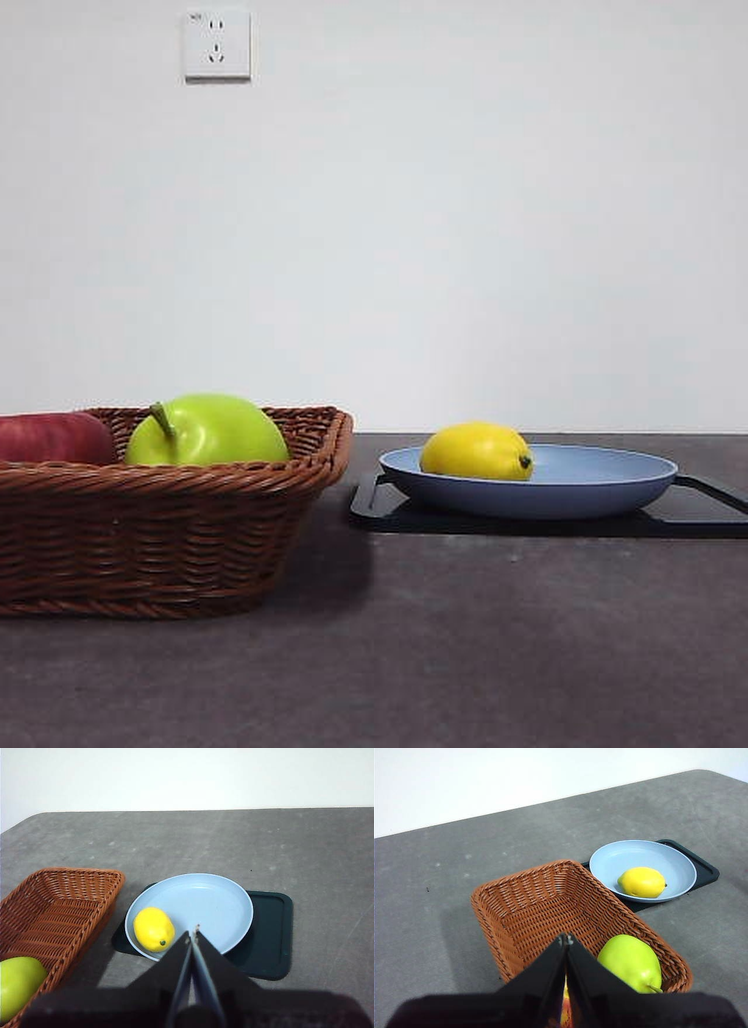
> How far into the scene is the light-blue plate at x=216, y=900, counting from the camera?
17.4 inches
> What is the distance between the camera and the brown wicker basket at x=53, y=906?
19.4 inches
> Checking: how far is the flat black tray at x=269, y=935 from my camera right now?
15.1 inches
> Which of these two is further from the camera: the green apple at x=17, y=984, point x=150, y=898?
point x=150, y=898
> distance from camera to point x=99, y=832?
29.3 inches
> Identify whichever of point x=64, y=831 and point x=20, y=1003 lies farther from the camera.
point x=64, y=831
> In terms of distance to the camera, which is greater: point x=253, y=988 or point x=307, y=983?
point x=307, y=983
> How far does the yellow lemon at x=153, y=928 lie from the point of view of this shot?
13.9 inches
